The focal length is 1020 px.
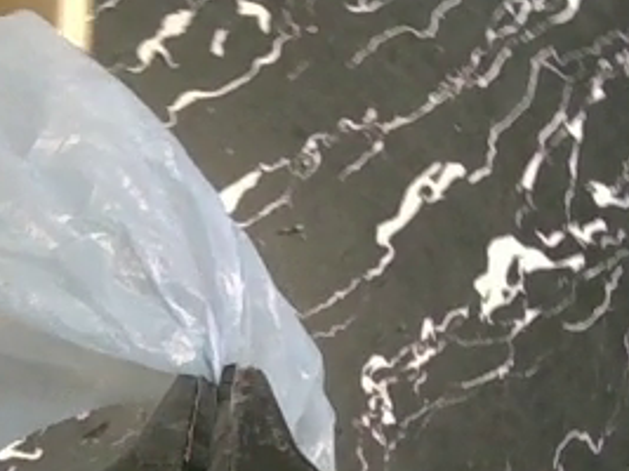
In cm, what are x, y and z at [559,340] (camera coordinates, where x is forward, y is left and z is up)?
(48.0, -11.3, -4.9)

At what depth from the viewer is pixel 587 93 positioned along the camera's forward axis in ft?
1.590

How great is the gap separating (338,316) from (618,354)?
0.465 feet

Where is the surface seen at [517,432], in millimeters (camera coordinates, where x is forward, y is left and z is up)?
(473, -93, -91)

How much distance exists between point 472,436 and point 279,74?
18.5cm

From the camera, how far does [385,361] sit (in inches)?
17.86

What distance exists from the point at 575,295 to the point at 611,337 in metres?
0.028

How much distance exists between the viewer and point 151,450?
0.107 metres

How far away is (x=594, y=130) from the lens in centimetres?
48.6

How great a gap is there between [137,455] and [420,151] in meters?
0.365

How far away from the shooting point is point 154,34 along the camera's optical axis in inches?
16.65

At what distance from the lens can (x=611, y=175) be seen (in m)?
0.488

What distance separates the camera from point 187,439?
4.37 inches

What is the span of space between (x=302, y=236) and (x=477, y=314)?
0.090 meters

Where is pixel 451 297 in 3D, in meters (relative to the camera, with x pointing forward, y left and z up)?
(0.463, -0.061, -0.028)

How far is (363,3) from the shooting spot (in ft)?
1.478

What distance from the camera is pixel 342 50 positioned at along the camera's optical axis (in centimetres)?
44.8
